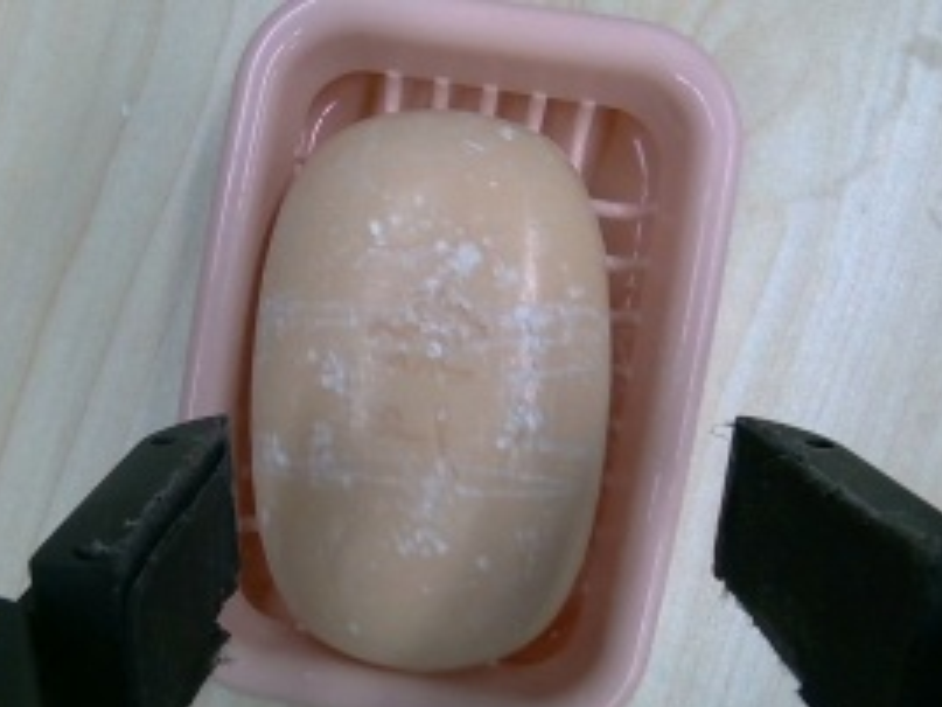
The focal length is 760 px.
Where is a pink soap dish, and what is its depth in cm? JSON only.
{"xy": [600, 78], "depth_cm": 12.7}
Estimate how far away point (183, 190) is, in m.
0.159
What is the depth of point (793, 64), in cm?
15.1
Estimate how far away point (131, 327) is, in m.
0.160
